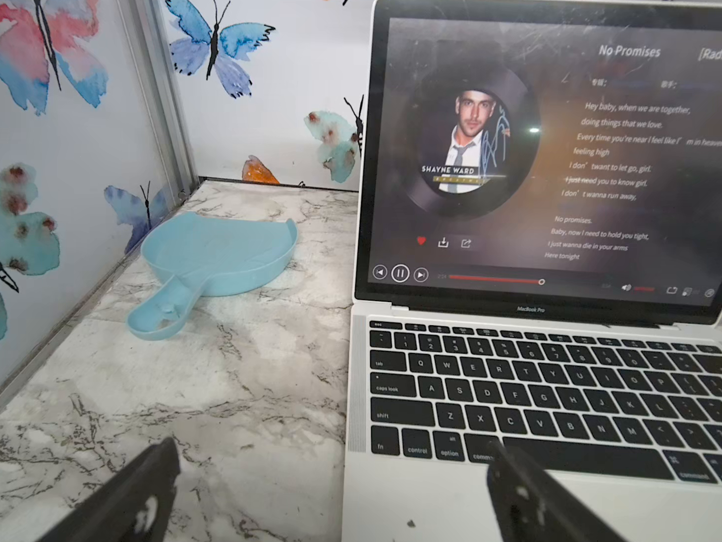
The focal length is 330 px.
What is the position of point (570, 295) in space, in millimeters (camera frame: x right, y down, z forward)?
(169, 19, 290)

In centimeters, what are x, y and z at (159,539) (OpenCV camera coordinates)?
(-5.5, 6.9, 8.6)

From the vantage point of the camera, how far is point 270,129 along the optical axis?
17.93 inches

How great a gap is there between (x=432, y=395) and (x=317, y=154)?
34.9 cm

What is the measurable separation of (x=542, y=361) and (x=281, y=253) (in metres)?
0.236

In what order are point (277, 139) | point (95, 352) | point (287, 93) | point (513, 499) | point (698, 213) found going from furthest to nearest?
point (277, 139) > point (287, 93) > point (698, 213) > point (95, 352) > point (513, 499)

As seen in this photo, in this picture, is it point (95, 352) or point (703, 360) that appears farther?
point (703, 360)

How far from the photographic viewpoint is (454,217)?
0.268 metres

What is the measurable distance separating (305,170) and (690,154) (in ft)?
1.267

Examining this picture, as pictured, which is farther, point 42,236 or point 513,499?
point 42,236

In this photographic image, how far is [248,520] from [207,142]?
45.4 cm

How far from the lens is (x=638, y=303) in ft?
0.961

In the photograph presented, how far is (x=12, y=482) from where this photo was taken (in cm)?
16.9

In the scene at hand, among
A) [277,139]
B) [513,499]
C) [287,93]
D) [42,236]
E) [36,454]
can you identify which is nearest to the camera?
[513,499]

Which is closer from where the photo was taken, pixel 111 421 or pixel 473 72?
pixel 111 421

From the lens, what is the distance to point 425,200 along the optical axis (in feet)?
0.861

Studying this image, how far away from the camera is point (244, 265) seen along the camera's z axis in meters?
0.304

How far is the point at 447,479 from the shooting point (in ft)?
0.628

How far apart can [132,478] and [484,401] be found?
0.687ft

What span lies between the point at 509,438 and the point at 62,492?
0.849 ft

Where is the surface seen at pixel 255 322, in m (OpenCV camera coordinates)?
(-0.088, 0.040, 0.269)

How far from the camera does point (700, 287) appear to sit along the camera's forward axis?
288mm

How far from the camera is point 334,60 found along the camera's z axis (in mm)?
410
